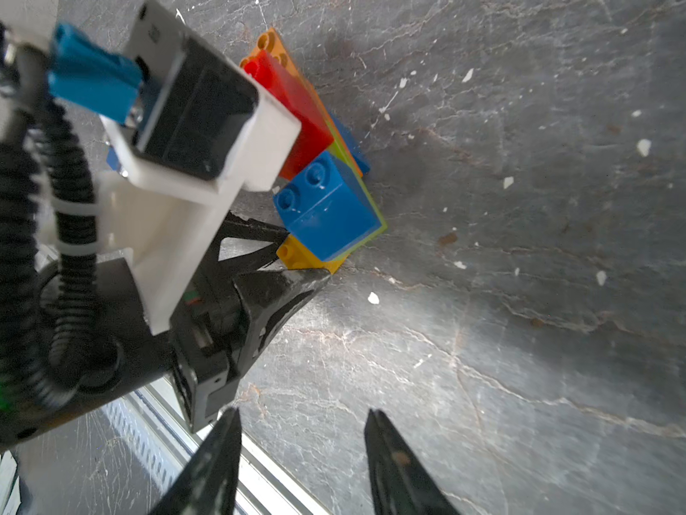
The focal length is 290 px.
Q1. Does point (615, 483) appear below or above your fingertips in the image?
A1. below

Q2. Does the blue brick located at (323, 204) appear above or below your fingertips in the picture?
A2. above

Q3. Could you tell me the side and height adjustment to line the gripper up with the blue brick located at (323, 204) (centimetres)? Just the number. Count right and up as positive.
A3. 0.6, 5.2

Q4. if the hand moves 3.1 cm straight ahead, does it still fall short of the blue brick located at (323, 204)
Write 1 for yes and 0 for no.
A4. 1

